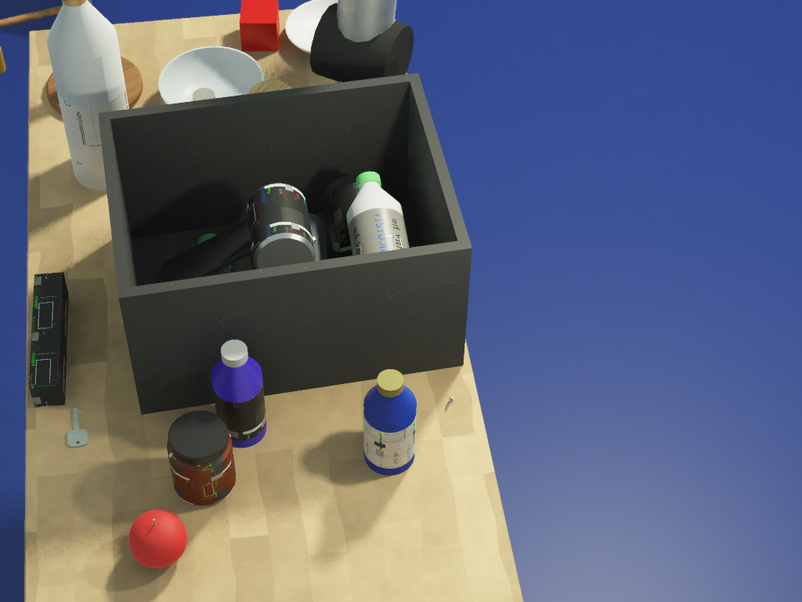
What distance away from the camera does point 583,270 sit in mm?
3271

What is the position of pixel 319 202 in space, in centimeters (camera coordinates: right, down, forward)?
(-10.8, -13.2, 207.8)

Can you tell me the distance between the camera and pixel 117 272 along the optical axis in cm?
173.5

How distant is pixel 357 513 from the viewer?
179.6 centimetres

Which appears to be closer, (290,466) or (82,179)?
(290,466)

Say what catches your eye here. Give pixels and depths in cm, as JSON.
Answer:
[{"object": "cube", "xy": [259, 25], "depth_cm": 226.6}, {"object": "can", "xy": [279, 226], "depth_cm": 182.9}]

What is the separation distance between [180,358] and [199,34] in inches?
27.40

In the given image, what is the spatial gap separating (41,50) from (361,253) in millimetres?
736

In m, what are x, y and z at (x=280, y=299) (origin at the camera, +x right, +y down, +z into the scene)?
(-0.137, -0.001, 1.768)

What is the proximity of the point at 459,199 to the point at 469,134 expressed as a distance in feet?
0.674

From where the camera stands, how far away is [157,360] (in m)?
1.807

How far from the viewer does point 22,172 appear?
135.14 inches

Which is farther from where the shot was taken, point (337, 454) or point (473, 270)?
point (473, 270)

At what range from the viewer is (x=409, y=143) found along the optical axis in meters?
2.019

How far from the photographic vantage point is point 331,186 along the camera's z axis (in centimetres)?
198.8

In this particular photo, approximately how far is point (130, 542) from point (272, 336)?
11.31 inches

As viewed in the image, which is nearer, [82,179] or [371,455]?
[371,455]

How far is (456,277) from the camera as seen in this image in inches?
70.90
